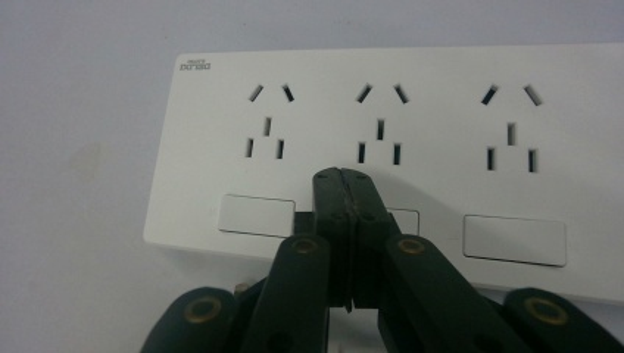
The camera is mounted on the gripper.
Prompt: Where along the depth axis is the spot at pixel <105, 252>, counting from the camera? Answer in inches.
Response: The spot at pixel <105, 252> sits about 6.3 in away.

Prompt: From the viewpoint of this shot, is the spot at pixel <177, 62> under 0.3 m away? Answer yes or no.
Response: yes

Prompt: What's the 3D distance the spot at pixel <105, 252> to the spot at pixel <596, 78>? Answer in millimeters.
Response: I'd say 219 mm.

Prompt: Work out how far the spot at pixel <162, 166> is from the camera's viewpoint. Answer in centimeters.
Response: 13.5 cm, roughly.

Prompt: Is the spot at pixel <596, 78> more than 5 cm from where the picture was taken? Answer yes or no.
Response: yes

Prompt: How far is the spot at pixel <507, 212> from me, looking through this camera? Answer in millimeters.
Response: Close to 105 mm.

